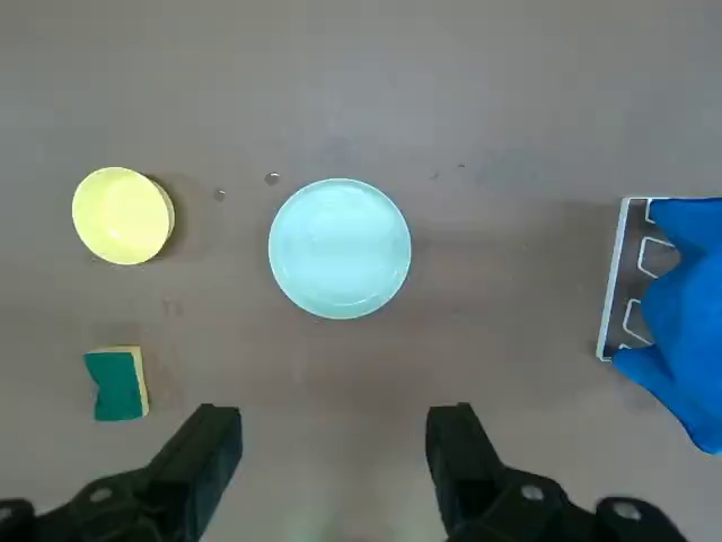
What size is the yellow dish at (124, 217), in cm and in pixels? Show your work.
Real size ≈ 11.5 cm
Endpoints: (95, 253), (146, 177)
Size in pixels = √((146 - 95)² + (253 - 177)²) = 92 px
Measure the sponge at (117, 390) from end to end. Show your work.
Real size ≈ 10.8 cm
Endpoints: (111, 346), (122, 420)
Size in pixels = √((122 - 111)² + (420 - 346)²) = 75 px
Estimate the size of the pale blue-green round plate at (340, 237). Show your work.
Real size ≈ 18.3 cm
Endpoints: (269, 248), (411, 248)
Size in pixels = 411 - 269 = 142 px
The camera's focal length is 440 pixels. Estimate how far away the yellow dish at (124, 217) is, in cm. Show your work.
Depth = focal length × real size / size in pixels = 440 × 11.5 / 92 = 55.0 cm
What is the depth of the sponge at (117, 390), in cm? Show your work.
Depth = focal length × real size / size in pixels = 440 × 10.8 / 75 = 63.4 cm
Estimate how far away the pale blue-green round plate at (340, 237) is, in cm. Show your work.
Depth = focal length × real size / size in pixels = 440 × 18.3 / 142 = 56.7 cm
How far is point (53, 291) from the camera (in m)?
0.60
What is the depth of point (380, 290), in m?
0.58
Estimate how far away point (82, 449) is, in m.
0.66
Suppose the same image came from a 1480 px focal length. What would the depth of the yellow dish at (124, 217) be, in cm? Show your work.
Depth = focal length × real size / size in pixels = 1480 × 11.5 / 92 = 185.0 cm
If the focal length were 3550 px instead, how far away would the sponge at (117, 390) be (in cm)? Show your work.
Depth = focal length × real size / size in pixels = 3550 × 10.8 / 75 = 511.2 cm
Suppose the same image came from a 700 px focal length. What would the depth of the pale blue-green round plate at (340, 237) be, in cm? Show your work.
Depth = focal length × real size / size in pixels = 700 × 18.3 / 142 = 90.2 cm
